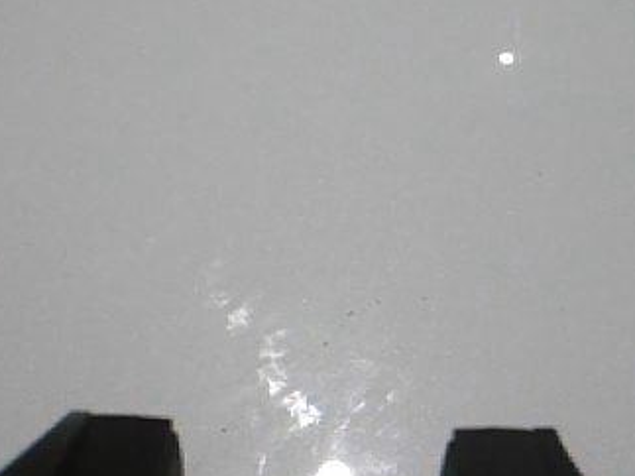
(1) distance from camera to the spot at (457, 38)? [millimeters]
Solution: Depth: 511 millimetres.
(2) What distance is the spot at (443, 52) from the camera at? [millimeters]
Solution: Roughly 503 millimetres from the viewpoint.
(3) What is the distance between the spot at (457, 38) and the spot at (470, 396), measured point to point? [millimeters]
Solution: Estimated: 226 millimetres.
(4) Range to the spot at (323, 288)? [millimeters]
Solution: 398 millimetres.
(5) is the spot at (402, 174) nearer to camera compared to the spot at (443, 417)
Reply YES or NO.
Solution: NO
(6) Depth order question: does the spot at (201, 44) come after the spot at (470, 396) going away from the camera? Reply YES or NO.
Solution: YES
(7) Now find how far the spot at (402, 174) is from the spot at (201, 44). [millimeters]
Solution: The distance is about 153 millimetres.
